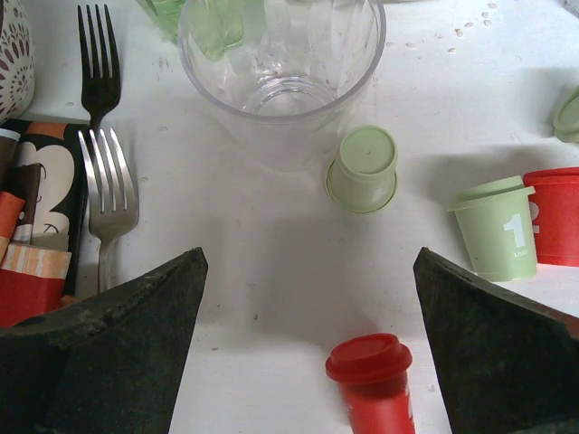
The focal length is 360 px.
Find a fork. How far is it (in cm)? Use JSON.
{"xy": [113, 217], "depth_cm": 18.6}
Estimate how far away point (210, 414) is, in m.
0.163
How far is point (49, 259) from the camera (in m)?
0.157
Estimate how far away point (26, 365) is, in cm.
5.4
